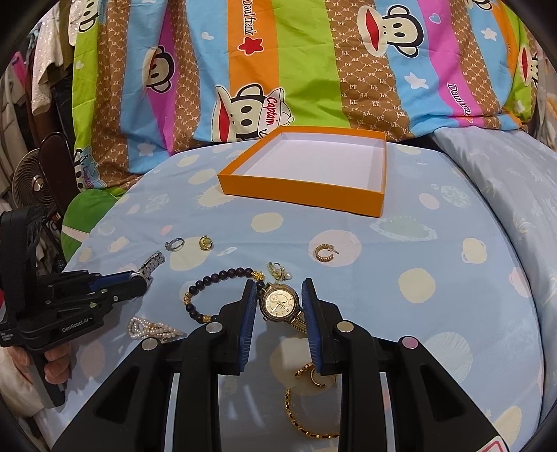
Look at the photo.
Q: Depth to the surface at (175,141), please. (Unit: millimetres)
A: ~561 mm
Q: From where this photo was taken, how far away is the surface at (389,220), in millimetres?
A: ~207 mm
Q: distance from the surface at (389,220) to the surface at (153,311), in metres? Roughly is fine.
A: ~0.25 m
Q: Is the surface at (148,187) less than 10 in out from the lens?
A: no
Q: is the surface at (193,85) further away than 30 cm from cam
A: yes
